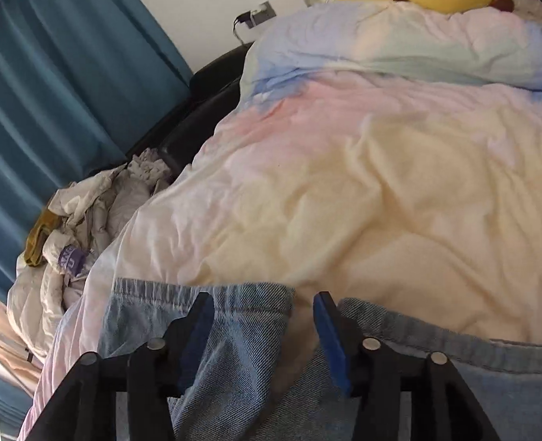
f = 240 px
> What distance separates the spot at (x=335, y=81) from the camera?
37.5 centimetres.
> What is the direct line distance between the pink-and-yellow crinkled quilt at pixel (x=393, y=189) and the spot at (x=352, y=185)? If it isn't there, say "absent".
3.5 centimetres.
